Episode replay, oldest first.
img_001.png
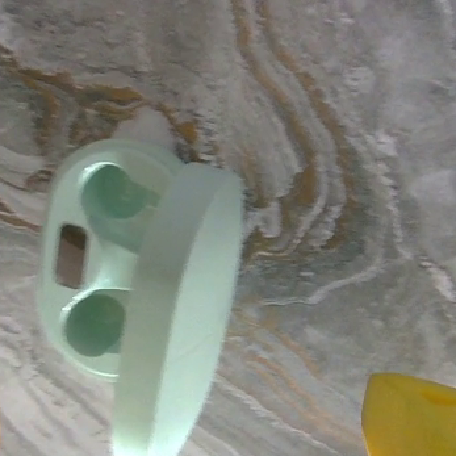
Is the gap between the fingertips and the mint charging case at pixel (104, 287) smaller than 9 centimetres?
Yes

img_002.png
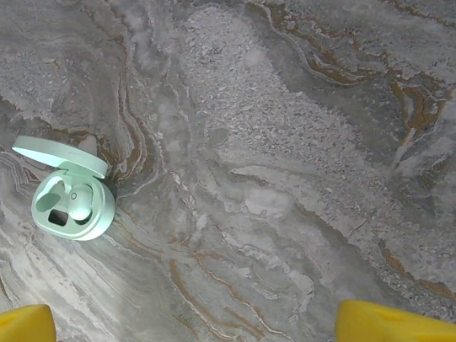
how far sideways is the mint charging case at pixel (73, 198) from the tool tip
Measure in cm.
Left by 6.9 centimetres

